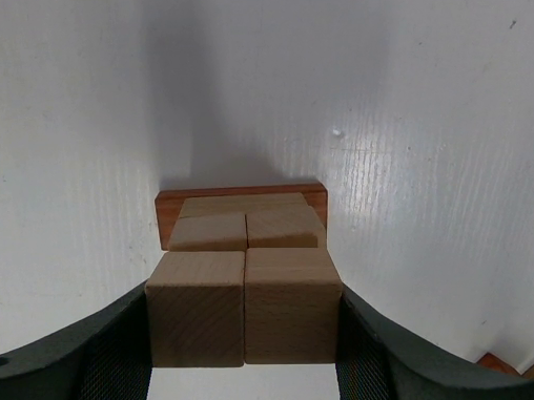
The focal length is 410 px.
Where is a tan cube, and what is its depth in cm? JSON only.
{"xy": [292, 283], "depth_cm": 12.8}
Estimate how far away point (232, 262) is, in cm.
14.1
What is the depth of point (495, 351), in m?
0.279
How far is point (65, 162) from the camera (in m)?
0.212
